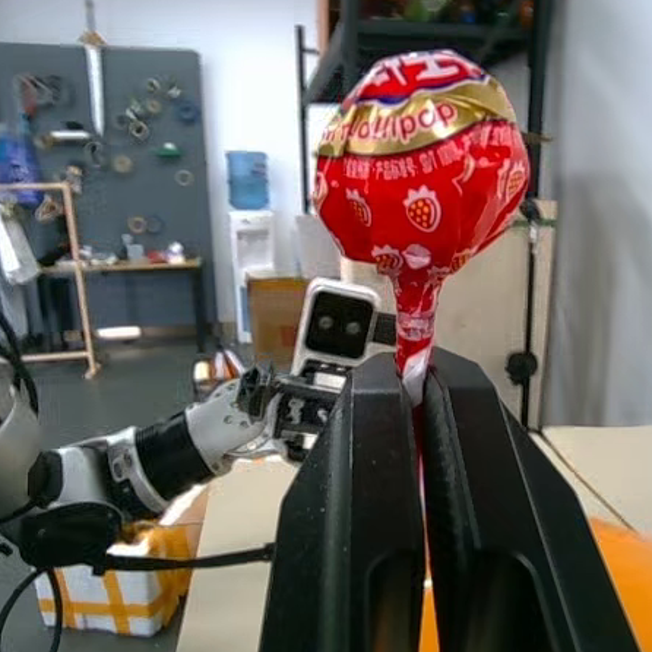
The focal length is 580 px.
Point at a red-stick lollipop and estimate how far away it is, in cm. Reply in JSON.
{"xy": [423, 158], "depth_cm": 8.2}
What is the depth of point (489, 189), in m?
0.084
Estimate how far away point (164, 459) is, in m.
0.381
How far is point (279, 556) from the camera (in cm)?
6.0
